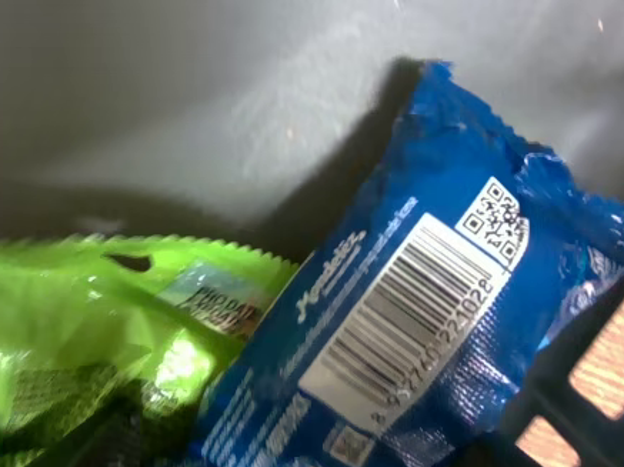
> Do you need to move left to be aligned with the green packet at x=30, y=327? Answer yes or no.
Yes
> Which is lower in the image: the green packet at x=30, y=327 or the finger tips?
The finger tips
